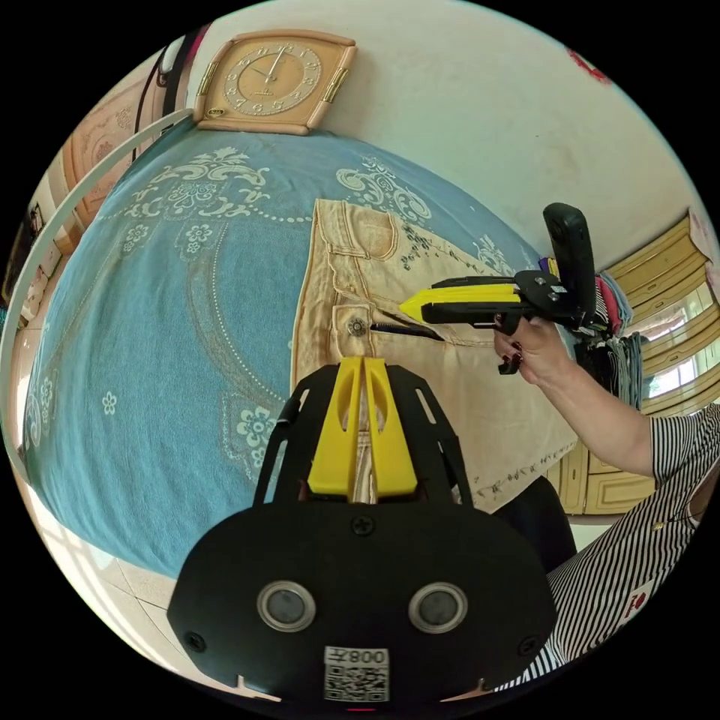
Find the distance between pixel (485, 349) and the camera.
Answer: 37.1cm
How far from pixel (316, 310) is pixel (477, 377)?
Answer: 30.2cm
Need depth of pixel (316, 310) from the camera.
Answer: 27.7cm
What's the range from the camera to pixel (536, 464)?
Answer: 39.0cm
From where this photo was taken, how far away is pixel (211, 319)?
Answer: 22.8cm
What is the distance between the camera and pixel (417, 271)?
Answer: 38.2cm
